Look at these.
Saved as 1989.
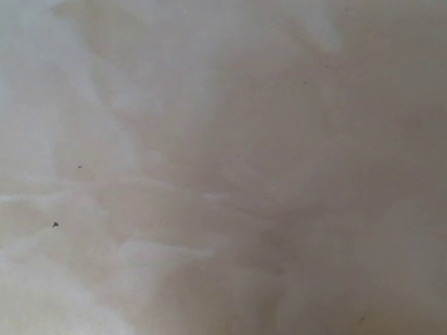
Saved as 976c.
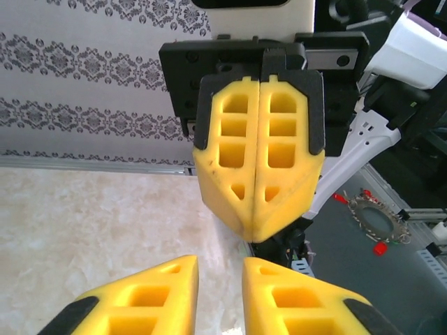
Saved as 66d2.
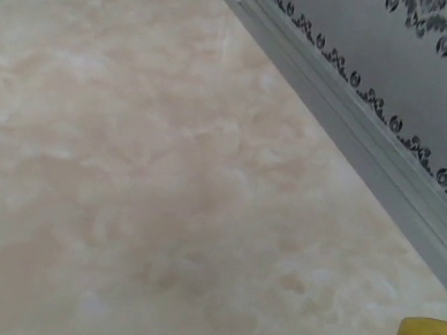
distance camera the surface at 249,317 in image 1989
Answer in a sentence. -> Looking through the camera, the surface at 249,317 in image 1989 is about 10.4 cm away.
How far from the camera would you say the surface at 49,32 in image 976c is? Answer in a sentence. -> The depth of the surface at 49,32 in image 976c is 50.1 cm.
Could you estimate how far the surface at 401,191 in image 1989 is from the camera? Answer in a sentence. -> The photo places the surface at 401,191 in image 1989 at a depth of 9.6 cm.
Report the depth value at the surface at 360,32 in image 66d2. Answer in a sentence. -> Relative to the camera, the surface at 360,32 in image 66d2 sits at a depth of 41.3 cm.
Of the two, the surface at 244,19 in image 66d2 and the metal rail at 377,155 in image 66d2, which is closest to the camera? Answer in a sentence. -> Comparing the surface at 244,19 in image 66d2 and the metal rail at 377,155 in image 66d2, the smaller distance from the camera belongs to the metal rail at 377,155 in image 66d2.
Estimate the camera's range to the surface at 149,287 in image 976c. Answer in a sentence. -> The distance from the camera to the surface at 149,287 in image 976c is 7.2 cm.
